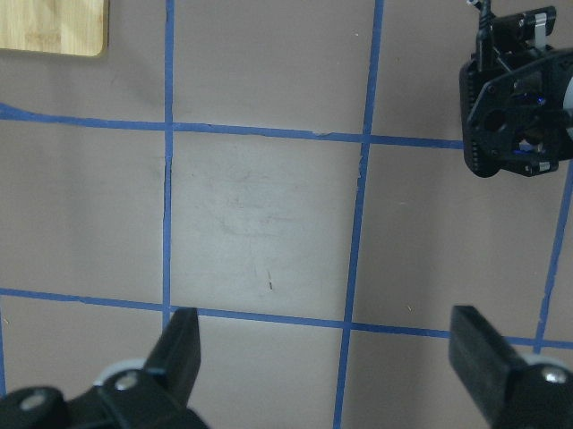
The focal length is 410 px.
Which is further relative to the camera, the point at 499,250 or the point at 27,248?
the point at 27,248

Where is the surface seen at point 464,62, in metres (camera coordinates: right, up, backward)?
(0.201, 0.176, -0.478)

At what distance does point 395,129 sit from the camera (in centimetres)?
49.1

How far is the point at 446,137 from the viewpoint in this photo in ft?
1.60

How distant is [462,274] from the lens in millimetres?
504

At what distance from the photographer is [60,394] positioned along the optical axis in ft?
0.31

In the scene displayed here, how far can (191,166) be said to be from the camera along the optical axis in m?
0.51

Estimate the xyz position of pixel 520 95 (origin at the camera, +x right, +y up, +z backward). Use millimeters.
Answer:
(174, 90, -313)

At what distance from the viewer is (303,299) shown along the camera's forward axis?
1.707 feet

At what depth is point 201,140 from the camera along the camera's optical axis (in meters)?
0.51

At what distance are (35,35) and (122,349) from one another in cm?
40.4

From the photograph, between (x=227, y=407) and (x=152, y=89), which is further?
(x=227, y=407)

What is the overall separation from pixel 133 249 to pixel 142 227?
0.03 metres

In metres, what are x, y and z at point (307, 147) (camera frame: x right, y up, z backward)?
(0.021, 0.081, -0.499)

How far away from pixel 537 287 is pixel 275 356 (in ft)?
1.09

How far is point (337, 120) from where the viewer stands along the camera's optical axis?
494 mm

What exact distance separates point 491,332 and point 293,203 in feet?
1.30

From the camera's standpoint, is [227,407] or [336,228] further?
[227,407]

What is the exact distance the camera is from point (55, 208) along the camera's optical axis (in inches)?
20.78

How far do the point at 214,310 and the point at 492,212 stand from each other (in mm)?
363

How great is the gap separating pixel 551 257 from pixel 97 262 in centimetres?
56.3
